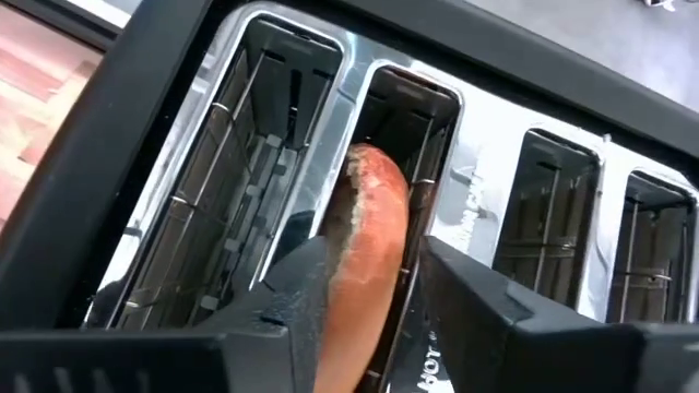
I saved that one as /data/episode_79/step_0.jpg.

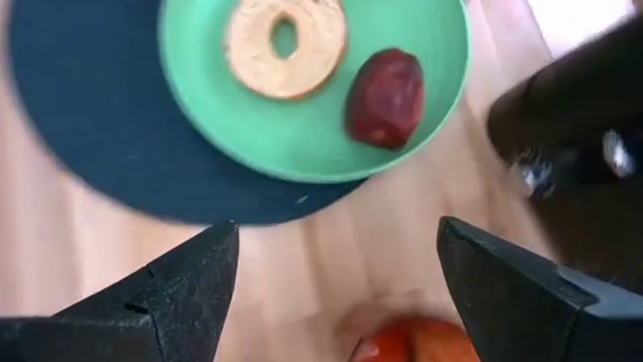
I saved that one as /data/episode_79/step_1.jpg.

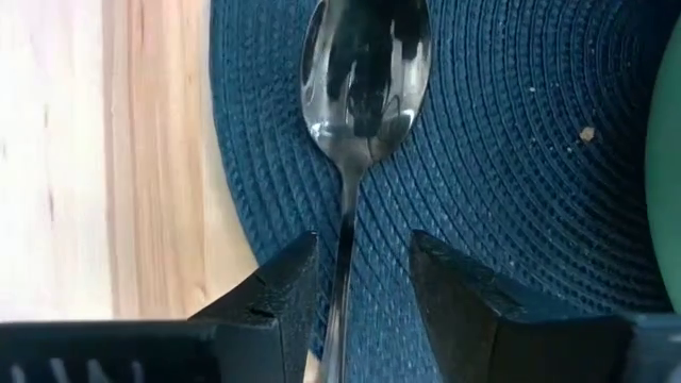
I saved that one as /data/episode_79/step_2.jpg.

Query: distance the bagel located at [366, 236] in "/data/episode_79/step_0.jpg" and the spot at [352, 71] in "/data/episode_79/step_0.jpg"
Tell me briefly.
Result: Looks like 54 millimeters.
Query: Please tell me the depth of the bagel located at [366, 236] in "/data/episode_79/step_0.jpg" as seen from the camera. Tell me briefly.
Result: Looks like 106 millimeters.
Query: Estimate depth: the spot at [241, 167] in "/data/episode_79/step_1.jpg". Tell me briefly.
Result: Close to 316 millimeters.
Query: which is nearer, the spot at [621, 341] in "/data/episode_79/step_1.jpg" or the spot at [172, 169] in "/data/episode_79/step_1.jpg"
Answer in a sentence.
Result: That's the spot at [621, 341] in "/data/episode_79/step_1.jpg".
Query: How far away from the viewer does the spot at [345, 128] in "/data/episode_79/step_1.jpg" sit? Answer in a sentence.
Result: The camera is 321 millimeters from the spot at [345, 128] in "/data/episode_79/step_1.jpg".
